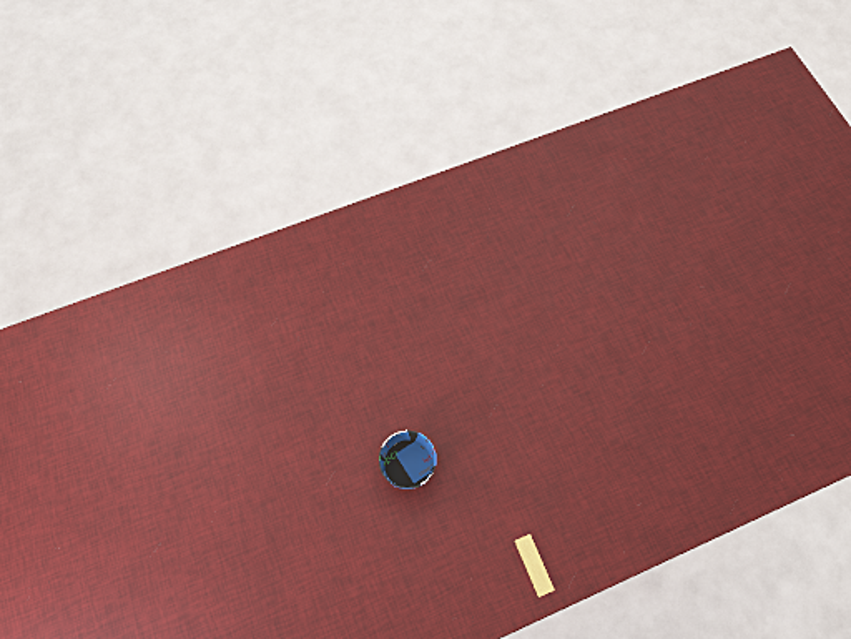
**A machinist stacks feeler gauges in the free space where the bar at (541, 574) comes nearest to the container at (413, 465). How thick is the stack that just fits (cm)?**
14

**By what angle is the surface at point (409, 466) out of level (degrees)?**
0

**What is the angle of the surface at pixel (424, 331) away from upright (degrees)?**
90

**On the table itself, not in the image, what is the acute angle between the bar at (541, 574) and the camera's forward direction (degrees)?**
23

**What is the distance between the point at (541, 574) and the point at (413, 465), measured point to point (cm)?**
21

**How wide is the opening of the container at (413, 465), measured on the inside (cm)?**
7

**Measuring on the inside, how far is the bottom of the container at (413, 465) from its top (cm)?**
4

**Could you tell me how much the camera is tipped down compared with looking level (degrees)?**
69

